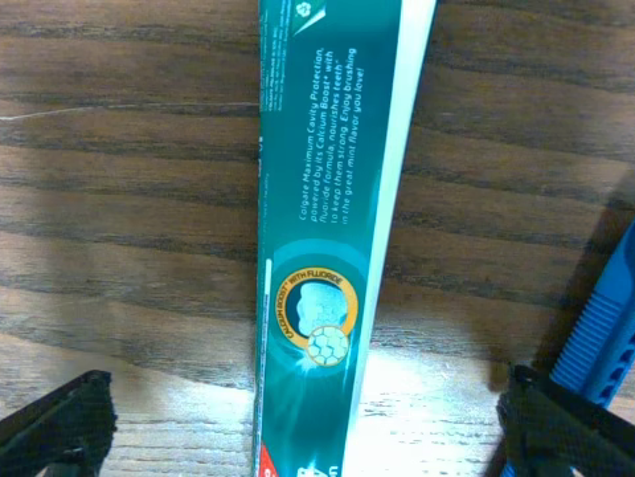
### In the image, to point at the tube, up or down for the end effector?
up

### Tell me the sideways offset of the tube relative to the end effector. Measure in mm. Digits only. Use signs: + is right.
8

